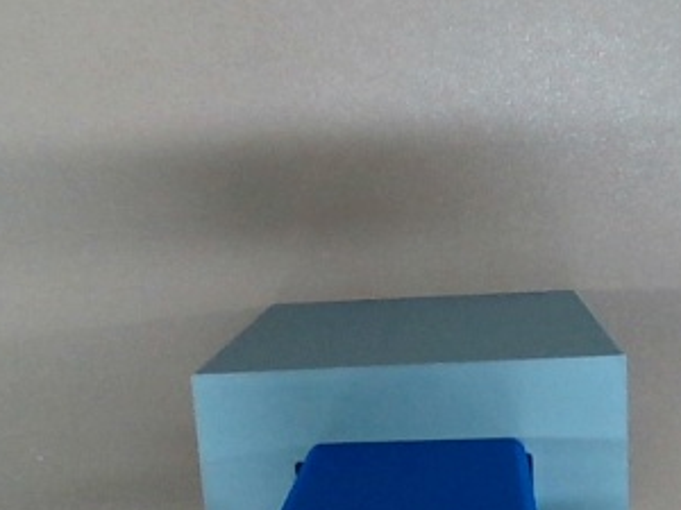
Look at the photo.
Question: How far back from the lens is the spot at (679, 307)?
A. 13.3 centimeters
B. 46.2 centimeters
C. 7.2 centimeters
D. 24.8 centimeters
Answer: D.

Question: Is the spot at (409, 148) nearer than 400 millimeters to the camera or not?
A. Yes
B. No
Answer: A.

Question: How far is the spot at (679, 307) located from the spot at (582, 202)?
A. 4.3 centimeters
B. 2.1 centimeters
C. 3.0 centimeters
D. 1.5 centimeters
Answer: A.

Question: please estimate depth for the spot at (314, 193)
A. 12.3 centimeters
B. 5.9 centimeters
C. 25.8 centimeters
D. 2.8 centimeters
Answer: C.

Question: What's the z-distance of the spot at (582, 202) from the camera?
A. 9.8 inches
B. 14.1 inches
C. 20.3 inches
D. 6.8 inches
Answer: A.

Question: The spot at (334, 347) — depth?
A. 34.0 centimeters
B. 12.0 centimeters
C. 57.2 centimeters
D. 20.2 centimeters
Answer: D.

